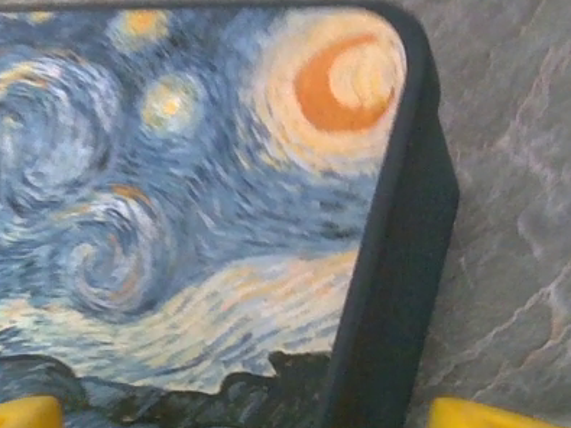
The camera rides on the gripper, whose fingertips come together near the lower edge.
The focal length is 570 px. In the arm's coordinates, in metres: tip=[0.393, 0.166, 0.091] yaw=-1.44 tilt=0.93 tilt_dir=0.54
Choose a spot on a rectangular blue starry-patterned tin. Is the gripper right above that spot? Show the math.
Rectangular blue starry-patterned tin: pixel (162, 217)
Where the gripper would land: (246, 426)
Offset right in the image ≈ -0.016 m
Offset up in the image ≈ 0.037 m
Image right, in the arm's axes = (cos(yaw), sin(yaw)) = (cos(-1.44), sin(-1.44)) = (0.130, -0.991)
Image up, in the arm's axes = (-sin(yaw), cos(yaw)) = (0.991, 0.130)
Move = offset right × image right + offset up × image up = -0.016 × (0.130, -0.991) + 0.037 × (0.991, 0.130) = (0.035, 0.021) m
New position = tip + move = (0.393, 0.166) + (0.035, 0.021) = (0.428, 0.187) m
Distance to move = √(0.035² + 0.021²) = 0.041 m
Lined up (within 0.02 m)? 0.041 ≥ 0.02, so no
